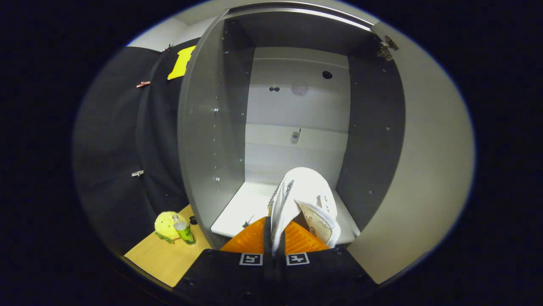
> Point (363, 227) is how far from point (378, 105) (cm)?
32.2cm
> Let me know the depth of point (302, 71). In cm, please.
37.1cm
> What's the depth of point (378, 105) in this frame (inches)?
9.1in
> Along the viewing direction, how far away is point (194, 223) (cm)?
54.7cm
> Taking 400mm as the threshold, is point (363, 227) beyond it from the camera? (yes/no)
No
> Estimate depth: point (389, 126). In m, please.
0.200m
